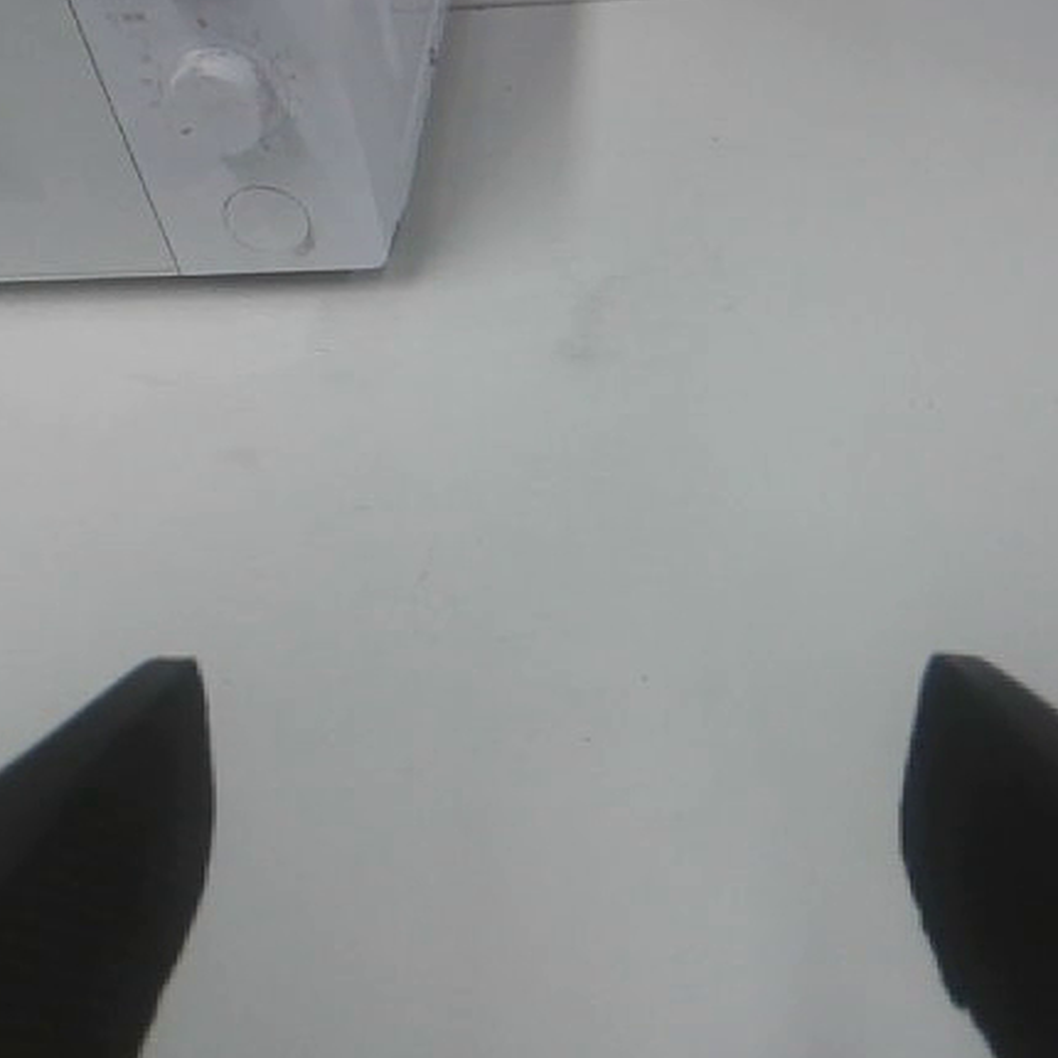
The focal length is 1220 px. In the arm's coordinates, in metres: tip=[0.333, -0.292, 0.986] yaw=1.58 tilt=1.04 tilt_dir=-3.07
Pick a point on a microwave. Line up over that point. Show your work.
Microwave: pixel (87, 82)
Where the gripper would land: below the picture
Offset right in the picture ≈ -0.186 m
Offset up in the picture ≈ 0.345 m
Picture right, in the arm's axes = (cos(yaw), sin(yaw)) = (cos(1.58), sin(1.58)) = (-0.009, 1.000)
Picture up, in the arm's axes = (-sin(yaw), cos(yaw)) = (-1.000, -0.009)
Move = offset right × picture right + offset up × picture up = -0.186 × (-0.009, 1.000) + 0.345 × (-1.000, -0.009) = (-0.343, -0.189) m
New position = tip + move = (0.333, -0.292) + (-0.343, -0.189) = (-0.010, -0.481) m
Length of the move = √((-0.343)² + (-0.189)²) = 0.392 m
Already lined up (within 0.02 m)? 0.392 ≥ 0.02, so no
